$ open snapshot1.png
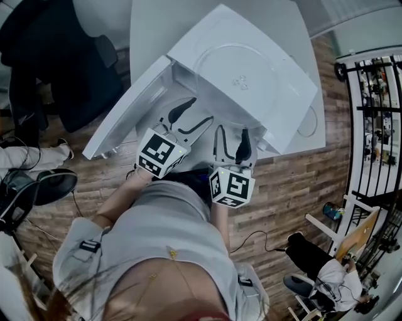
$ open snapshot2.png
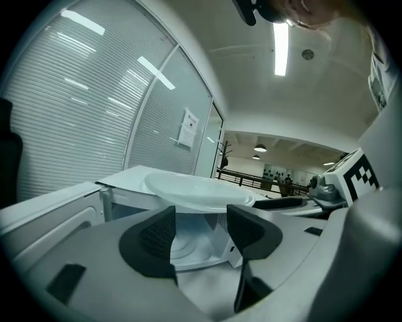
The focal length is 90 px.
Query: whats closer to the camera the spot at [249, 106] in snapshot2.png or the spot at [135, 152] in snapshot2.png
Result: the spot at [135, 152] in snapshot2.png
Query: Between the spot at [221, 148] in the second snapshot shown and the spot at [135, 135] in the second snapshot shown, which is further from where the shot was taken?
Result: the spot at [221, 148] in the second snapshot shown
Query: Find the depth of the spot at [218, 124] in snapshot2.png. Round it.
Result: about 221 cm
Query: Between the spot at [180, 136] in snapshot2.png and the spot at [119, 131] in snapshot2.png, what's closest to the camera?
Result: the spot at [119, 131] in snapshot2.png
